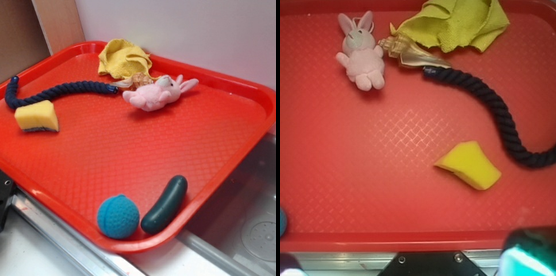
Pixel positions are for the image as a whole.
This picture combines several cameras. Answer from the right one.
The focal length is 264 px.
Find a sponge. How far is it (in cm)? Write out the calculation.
Location: (471, 165)
Edges: (452, 149), (484, 189)
Span in pixels = sqrt((484 - 452)**2 + (189 - 149)**2) = 51 px
True span ~ 5.3 cm
Distance from the camera = focal length * true span / span in pixels = 264 * 5.3 / 51 = 27.4 cm
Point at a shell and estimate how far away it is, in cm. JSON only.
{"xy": [413, 55], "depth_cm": 28.8}
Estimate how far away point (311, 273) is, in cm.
28.3
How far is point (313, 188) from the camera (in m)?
0.291
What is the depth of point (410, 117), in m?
0.301
